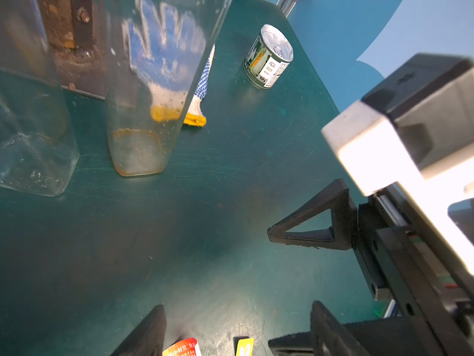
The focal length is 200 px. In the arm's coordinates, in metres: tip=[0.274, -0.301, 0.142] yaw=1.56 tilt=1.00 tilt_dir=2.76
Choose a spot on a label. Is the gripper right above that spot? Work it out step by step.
Label: at (245, 345)
Going straight down, the gripper lands at: (173, 299)
Error right in the image: about 0.083 m
Error up in the image: about -0.043 m
Image right, in the arm's axes = (cos(yaw), sin(yaw)) = (cos(1.56), sin(1.56)) = (0.011, 1.000)
Image up, in the arm's axes = (-sin(yaw), cos(yaw)) = (-1.000, 0.011)
Move = error right * image right + error up * image up = 0.083 * (0.011, 1.000) + (-0.043) * (-1.000, 0.011) = (0.044, 0.083) m
Goal = tip + move = (0.274, -0.301) + (0.044, 0.083) = (0.318, -0.218) m
Length of the move = sqrt(0.044^2 + 0.083^2) = 0.094 m
Lined up (within 0.02 m)? 0.094 >= 0.02, so no
